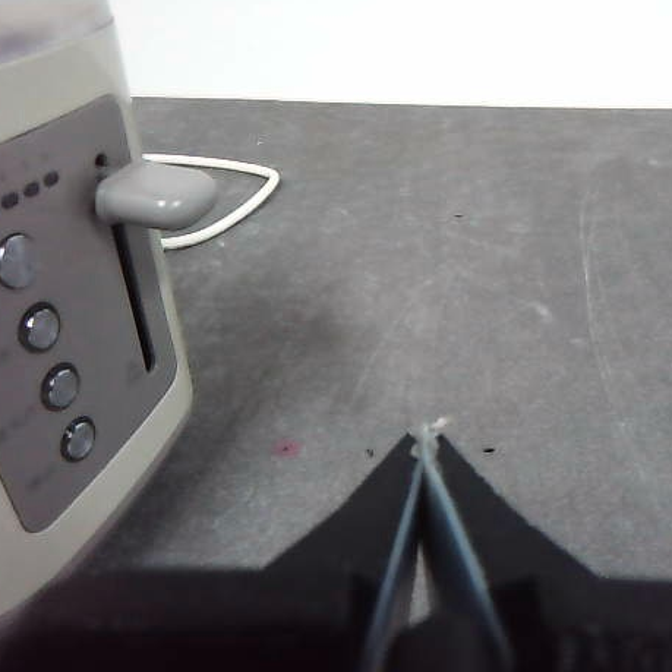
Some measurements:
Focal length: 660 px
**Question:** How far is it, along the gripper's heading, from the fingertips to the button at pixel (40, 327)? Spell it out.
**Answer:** Five centimetres

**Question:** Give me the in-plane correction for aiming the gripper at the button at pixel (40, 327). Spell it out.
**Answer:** Left by eleven centimetres, up by zero centimetres

